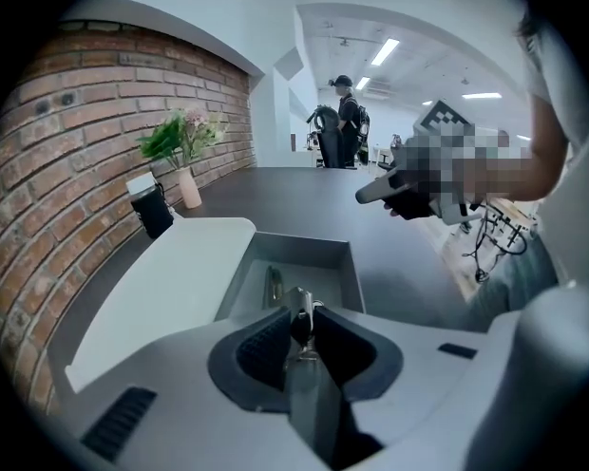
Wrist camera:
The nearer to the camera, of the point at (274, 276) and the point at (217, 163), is the point at (274, 276).
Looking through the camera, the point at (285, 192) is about 47.3 cm away.
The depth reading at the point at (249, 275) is 19.8 cm.
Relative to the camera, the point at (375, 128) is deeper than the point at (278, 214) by 302.9 cm.
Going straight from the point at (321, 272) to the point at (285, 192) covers 34.4 cm.
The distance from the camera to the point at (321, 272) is 20.1 cm.
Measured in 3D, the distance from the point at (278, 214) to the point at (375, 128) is 507.7 cm.
